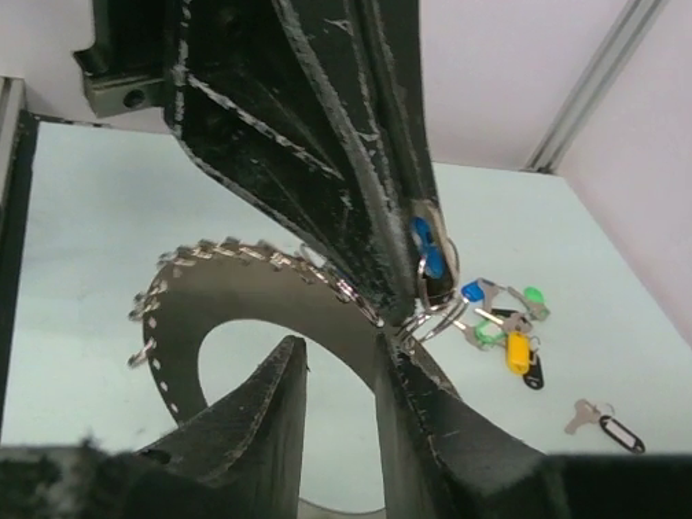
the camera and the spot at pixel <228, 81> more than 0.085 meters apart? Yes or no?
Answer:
yes
